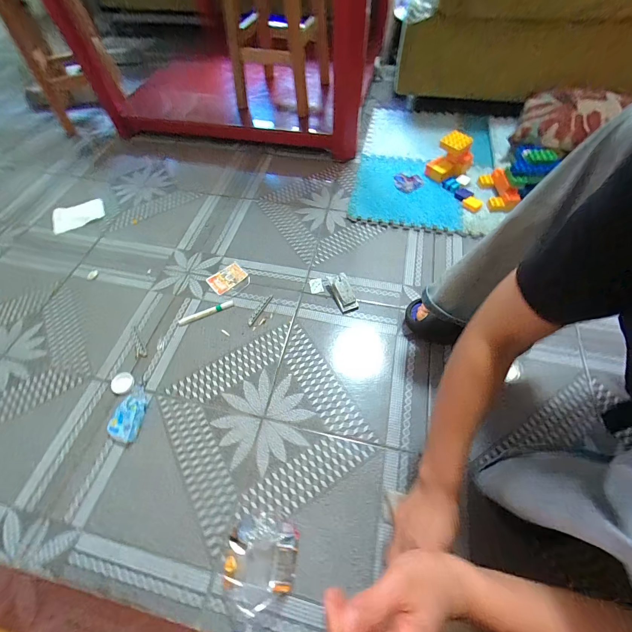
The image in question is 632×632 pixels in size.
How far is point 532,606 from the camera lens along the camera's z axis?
0.25m

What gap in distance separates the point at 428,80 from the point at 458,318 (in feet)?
3.40

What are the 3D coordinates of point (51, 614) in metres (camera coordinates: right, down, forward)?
(-0.368, 0.416, 0.418)

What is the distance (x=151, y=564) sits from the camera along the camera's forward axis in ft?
1.50

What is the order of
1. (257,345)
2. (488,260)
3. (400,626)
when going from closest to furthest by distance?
(400,626)
(488,260)
(257,345)

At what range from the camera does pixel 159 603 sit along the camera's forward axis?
0.43 metres

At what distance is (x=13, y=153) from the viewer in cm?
102.2

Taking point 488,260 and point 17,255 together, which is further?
point 17,255

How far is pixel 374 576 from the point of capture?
0.45 metres

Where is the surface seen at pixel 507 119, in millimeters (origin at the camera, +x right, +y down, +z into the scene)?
(605, -622, 950)

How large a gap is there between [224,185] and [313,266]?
0.45 metres

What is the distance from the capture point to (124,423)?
545mm

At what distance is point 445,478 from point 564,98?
39.53 inches

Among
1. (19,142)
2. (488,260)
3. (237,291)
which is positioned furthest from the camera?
(19,142)

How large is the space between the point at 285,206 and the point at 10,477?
840 mm

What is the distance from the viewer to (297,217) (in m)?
0.87

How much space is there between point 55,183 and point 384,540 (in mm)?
1294

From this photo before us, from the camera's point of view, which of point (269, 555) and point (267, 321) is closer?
point (269, 555)

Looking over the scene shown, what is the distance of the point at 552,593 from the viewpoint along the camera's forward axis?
10.40 inches

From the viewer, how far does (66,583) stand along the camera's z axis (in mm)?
446

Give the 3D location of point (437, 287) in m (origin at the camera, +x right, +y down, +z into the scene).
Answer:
(0.196, -0.046, 0.484)

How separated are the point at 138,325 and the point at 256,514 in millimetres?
476

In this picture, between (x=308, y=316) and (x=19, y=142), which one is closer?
(x=308, y=316)
